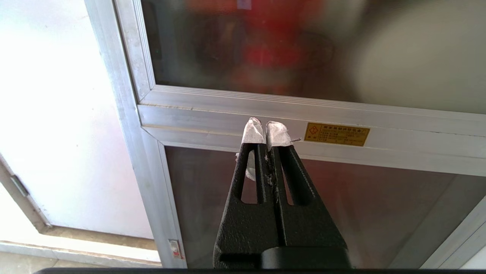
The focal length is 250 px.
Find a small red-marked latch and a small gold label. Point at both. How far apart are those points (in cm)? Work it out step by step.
Small red-marked latch: at (172, 242), depth ≈ 58.6 cm
Small gold label: at (338, 134), depth ≈ 35.9 cm
Offset in the image plane ≈ 40.1 cm
Depth offset = 58.6 - 35.9 = 22.7 cm
Straight-line distance = √(offset in the image plane² + depth offset²) = √(40.1² + 22.7²) = 46.1 cm
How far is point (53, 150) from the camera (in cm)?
77.6
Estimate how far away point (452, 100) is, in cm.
33.4
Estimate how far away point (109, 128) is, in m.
0.692
